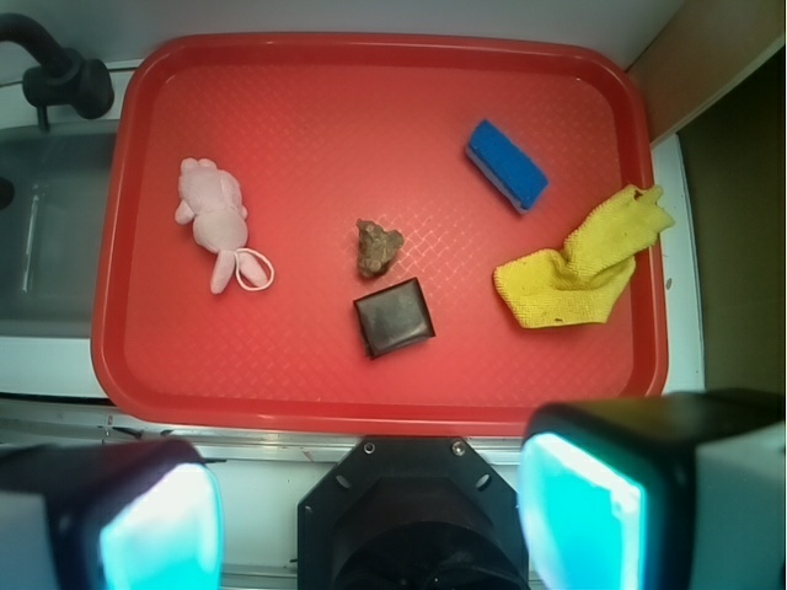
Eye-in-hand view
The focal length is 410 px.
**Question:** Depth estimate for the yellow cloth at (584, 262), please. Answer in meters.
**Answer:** 0.269

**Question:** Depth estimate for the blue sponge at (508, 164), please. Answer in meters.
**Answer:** 0.291

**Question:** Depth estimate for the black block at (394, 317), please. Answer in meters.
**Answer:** 0.273

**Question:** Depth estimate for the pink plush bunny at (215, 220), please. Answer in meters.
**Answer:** 0.270

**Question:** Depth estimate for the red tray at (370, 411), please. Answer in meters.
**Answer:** 0.279

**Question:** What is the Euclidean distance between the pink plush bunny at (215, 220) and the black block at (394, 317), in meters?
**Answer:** 0.136

